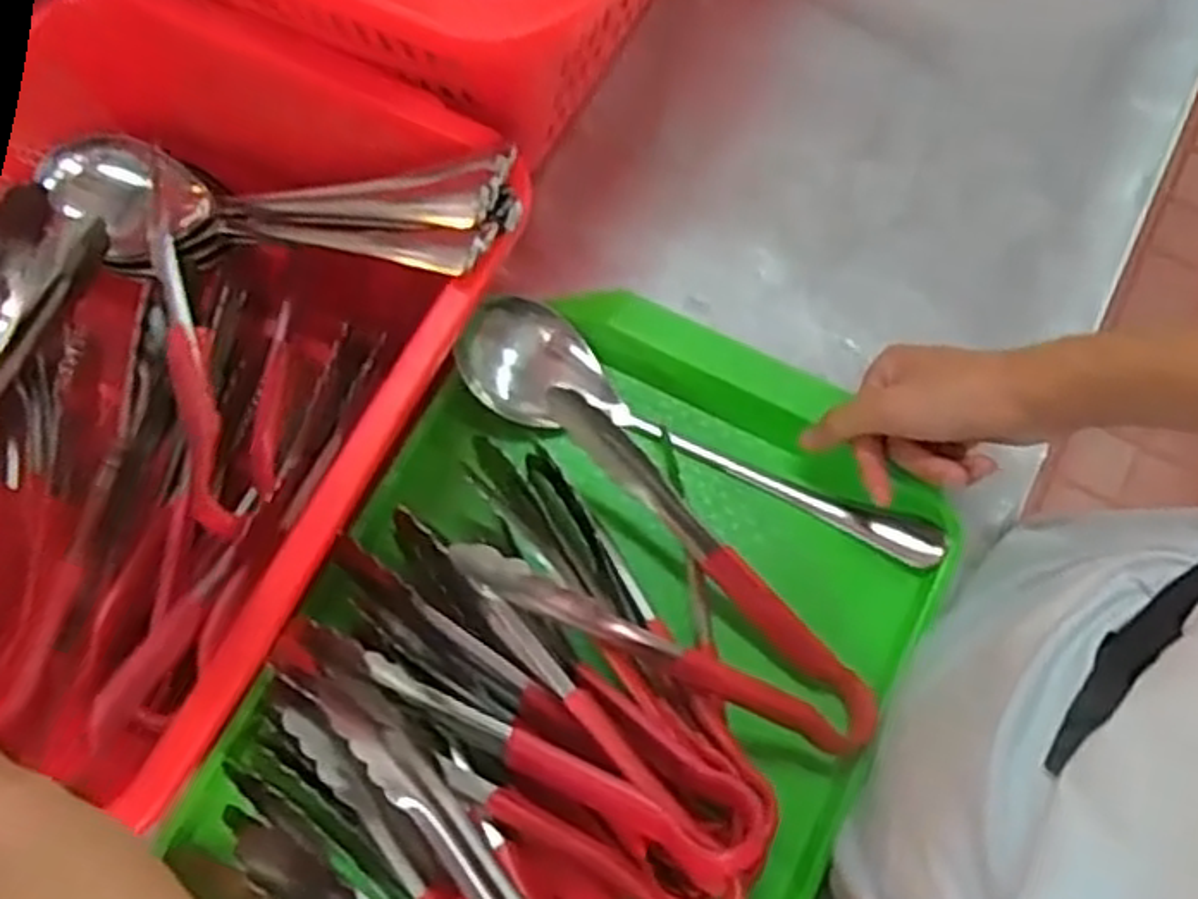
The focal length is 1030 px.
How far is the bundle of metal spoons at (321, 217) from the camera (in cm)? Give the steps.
Edge pixels: (48, 202), (516, 214)
Real span ≈ 25.4 cm
Span in the image = √((516 - 48)² + (214 - 202)²) = 468 px
Distance from the camera = focal length · real span / span in the image = 1030 · 25.4 / 468 = 55.9 cm
